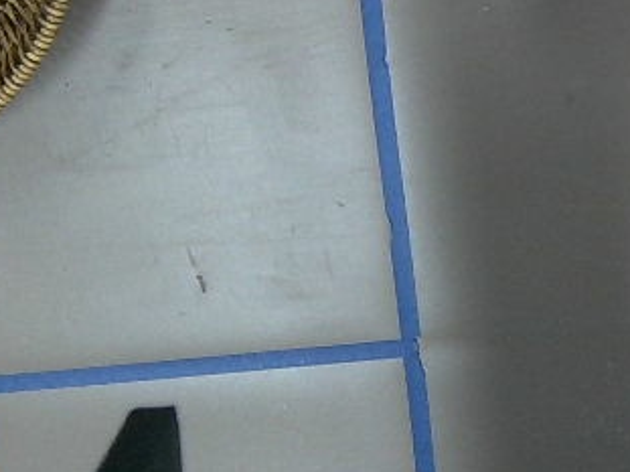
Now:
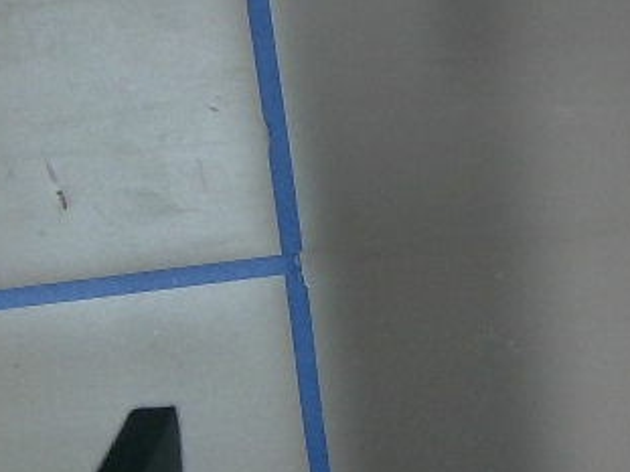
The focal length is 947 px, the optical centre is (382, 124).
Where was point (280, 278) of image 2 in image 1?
[399, 361]
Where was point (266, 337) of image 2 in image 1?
[385, 415]
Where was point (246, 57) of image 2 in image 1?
[371, 158]
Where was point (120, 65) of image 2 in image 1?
[256, 164]
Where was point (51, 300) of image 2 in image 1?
[190, 374]
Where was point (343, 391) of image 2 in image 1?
[457, 468]
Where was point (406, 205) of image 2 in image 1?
[520, 297]
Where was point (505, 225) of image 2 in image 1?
[616, 318]
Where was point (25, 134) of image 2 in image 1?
[169, 225]
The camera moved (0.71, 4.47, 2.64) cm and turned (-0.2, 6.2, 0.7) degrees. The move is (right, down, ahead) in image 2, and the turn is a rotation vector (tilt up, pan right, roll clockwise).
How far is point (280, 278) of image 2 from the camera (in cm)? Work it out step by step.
In image 1: (399, 361)
Lens distortion: small
With the camera's turn undone = (399, 361) rotated by (0.2, -6.2, -0.7) degrees = (299, 359)
Shift in y = 359 - 278 = 81 px
Pixels from centre = 359 - 124 = 235 px
Depth = (focal length * move down - pixels from centre * move ahead) / shift = (947 * 4.47 - 235 * 2.64) / 81 = (4233.09 - 620.4) / 81 = 3612.69 / 81 = 44.6 cm
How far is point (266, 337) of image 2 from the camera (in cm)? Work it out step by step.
In image 1: (385, 415)
Lens distortion: small
With the camera's turn undone = (385, 415) rotated by (0.2, -6.2, -0.7) degrees = (286, 413)
Shift in y = 413 - 337 = 76 px
Pixels from centre = 413 - 124 = 289 px
Depth = (focal length * move down - pixels from centre * move ahead) / shift = (947 * 4.47 - 289 * 2.64) / 76 = (4233.09 - 762.96) / 76 = 3470.13 / 76 = 45.7 cm
